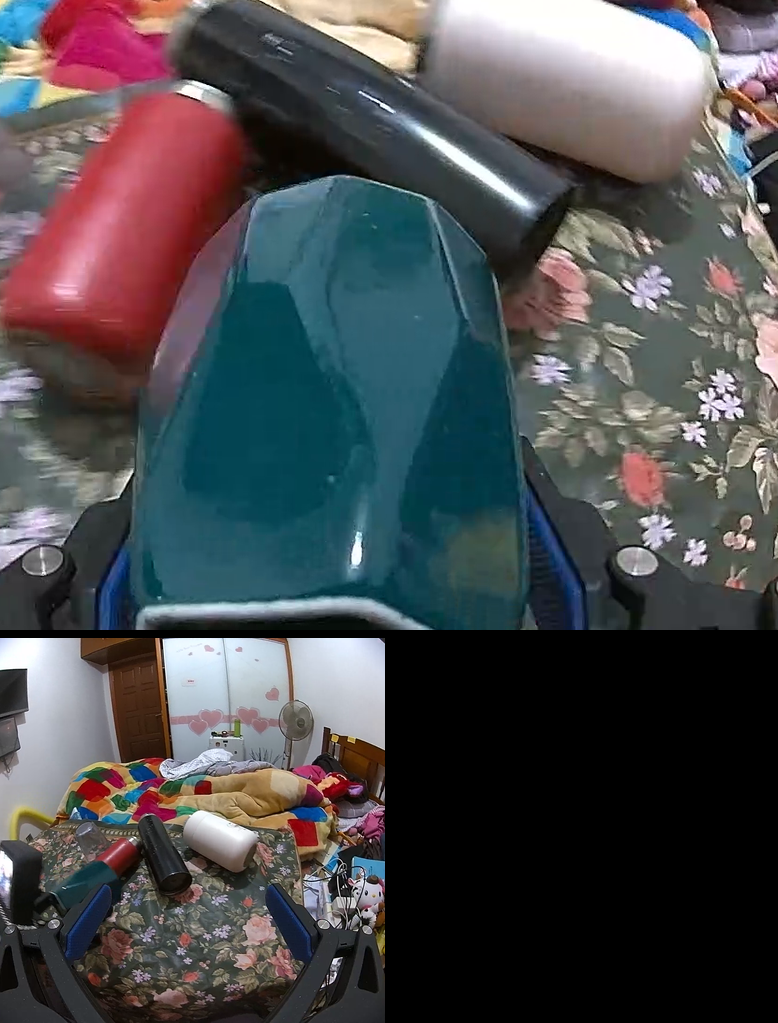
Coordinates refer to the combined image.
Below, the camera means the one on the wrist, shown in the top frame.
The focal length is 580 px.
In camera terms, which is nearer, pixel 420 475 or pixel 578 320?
pixel 420 475

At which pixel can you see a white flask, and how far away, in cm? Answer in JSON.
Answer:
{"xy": [567, 74], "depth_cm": 23.2}

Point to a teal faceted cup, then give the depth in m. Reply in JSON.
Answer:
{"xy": [332, 438], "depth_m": 0.070}

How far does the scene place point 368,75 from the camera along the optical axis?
8.21 inches

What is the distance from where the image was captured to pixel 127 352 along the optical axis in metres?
0.151

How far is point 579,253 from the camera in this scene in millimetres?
249

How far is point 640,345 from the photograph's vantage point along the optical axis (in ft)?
0.734

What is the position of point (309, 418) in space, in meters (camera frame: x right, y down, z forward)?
(-0.010, 0.013, 0.072)

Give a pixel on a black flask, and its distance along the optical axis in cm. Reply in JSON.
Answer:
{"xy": [369, 120], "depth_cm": 19.7}

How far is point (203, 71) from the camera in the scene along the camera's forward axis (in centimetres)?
23.1

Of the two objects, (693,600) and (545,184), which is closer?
(693,600)

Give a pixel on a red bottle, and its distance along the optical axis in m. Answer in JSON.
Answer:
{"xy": [126, 233], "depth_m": 0.160}

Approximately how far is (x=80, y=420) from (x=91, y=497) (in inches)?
1.15

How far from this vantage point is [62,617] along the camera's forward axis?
2.54 inches

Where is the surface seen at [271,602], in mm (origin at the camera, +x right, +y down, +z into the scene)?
(-13, 33, 59)

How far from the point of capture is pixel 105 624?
0.065m

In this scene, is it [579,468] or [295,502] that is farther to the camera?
[579,468]

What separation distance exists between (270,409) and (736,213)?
0.405 m

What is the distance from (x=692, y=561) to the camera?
0.171 metres

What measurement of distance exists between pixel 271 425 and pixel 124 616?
3.9 cm

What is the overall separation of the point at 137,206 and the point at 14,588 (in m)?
0.129
